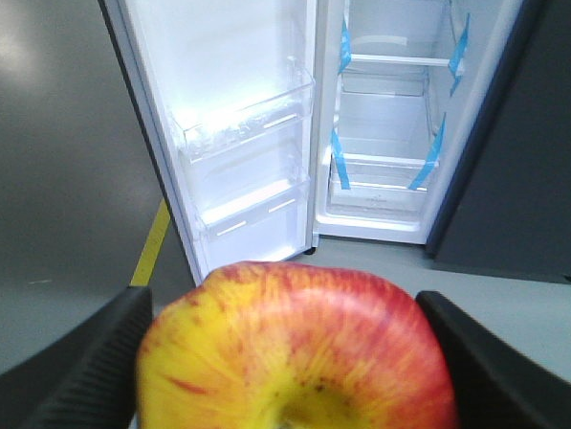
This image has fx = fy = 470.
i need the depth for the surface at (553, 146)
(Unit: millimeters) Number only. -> 1066
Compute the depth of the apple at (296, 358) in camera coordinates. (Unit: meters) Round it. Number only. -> 0.09
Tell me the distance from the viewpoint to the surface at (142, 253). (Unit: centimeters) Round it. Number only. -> 156
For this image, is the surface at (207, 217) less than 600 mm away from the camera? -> no
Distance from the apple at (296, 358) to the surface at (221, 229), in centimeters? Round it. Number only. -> 107
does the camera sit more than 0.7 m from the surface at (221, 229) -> yes
